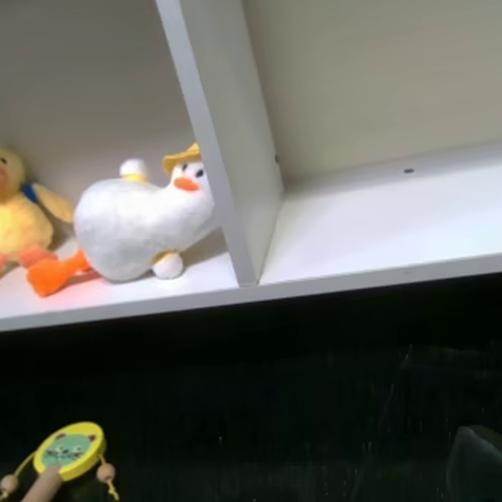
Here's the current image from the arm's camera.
Which way, right or left, should the view swing so the shot moves off the white plush duck near (142,221) and onto the yellow plush duck near (18,229)? left
Would a rule saying the gripper must be to the left of the yellow plush duck near (18,229), in the camera's view, be satisfied? no
